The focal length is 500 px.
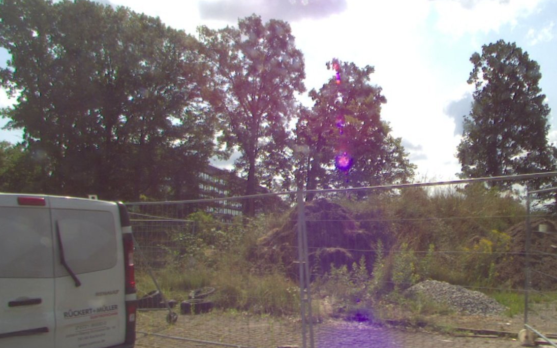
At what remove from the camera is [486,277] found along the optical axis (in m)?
12.3

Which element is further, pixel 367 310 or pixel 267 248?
pixel 267 248

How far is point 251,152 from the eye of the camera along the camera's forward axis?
5741 cm

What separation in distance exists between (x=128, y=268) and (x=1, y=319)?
129 cm

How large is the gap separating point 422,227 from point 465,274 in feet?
7.31

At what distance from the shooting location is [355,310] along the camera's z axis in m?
8.45

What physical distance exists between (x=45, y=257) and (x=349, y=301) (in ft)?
18.2

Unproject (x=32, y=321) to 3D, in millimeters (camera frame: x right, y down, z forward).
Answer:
(-2184, 1279, 4704)

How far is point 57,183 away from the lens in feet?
202

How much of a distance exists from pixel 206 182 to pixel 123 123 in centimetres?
1471

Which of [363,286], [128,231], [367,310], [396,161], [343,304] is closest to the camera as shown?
[128,231]

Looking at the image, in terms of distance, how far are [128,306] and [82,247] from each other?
0.78 m

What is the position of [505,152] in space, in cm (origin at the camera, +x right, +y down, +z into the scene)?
(2551, -248, 5383)

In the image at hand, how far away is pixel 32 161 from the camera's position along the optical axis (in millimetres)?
58988

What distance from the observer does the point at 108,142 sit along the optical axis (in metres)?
65.1

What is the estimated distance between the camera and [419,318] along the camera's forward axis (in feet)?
24.9

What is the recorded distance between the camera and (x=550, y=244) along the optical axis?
593 inches

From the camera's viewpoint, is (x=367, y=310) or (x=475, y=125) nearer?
(x=367, y=310)

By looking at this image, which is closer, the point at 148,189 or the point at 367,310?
the point at 367,310

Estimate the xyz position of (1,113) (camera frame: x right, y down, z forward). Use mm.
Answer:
(-33359, -6784, 67402)

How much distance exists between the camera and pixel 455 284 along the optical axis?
1109cm

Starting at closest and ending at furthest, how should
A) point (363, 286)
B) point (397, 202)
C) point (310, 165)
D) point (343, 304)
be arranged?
point (343, 304)
point (363, 286)
point (397, 202)
point (310, 165)

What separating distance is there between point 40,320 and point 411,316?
6.10m
